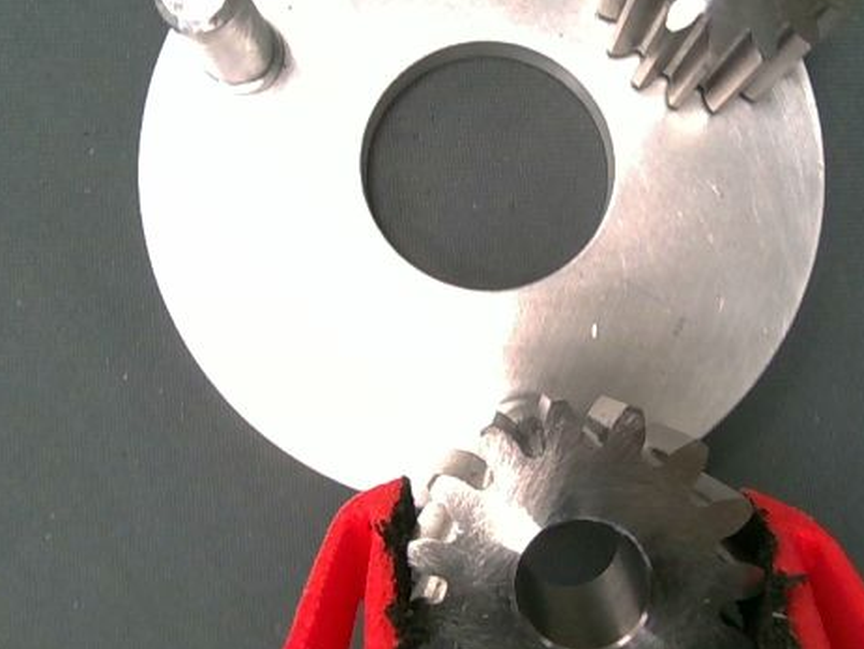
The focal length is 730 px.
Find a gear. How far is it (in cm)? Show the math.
Position in the image: (576, 599)
Endpoints: (430, 605), (731, 556)
Span in the image = sqrt((731 - 430)**2 + (605 - 556)**2) = 305 px
True span ~ 3.4 cm
Distance = focal length * true span / span in the image = 730 * 3.4 / 305 = 8.1 cm
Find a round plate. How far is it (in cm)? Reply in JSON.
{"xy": [320, 328], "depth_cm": 13.7}
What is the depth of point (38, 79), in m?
0.14
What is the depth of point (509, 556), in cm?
8.0
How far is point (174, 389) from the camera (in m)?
0.14
